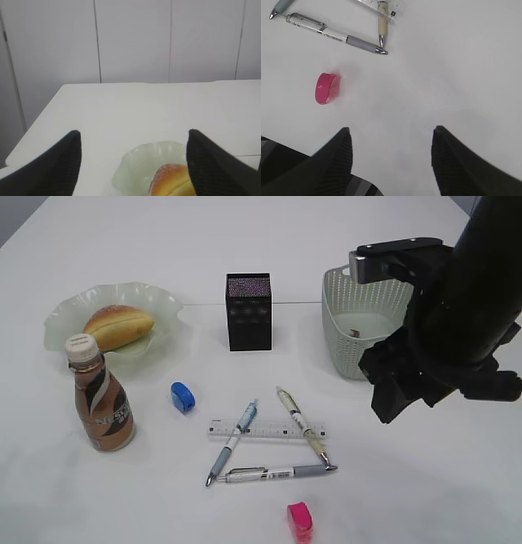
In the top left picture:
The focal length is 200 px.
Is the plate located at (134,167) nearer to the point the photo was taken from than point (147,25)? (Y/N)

Y

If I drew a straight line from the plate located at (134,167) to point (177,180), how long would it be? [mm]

approximately 90 mm

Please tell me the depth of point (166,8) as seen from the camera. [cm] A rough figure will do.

approximately 89 cm

